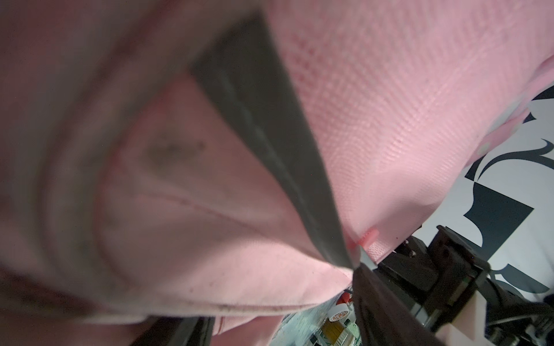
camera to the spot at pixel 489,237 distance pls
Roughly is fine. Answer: 0.59 meters
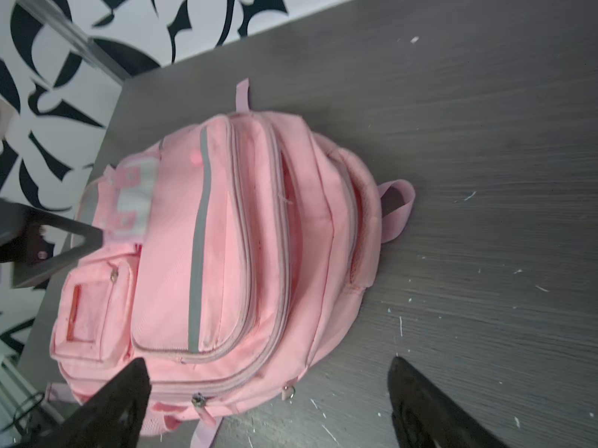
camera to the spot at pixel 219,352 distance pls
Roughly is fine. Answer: 0.18 meters
